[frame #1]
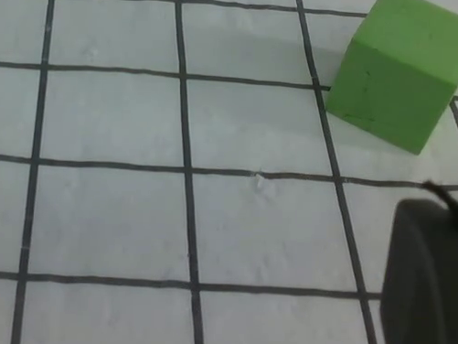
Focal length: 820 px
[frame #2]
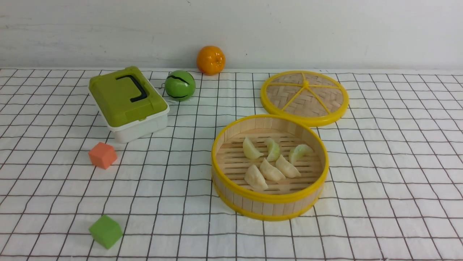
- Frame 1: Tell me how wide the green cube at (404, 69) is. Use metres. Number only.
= 0.04
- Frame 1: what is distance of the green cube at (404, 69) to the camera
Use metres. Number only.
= 0.26
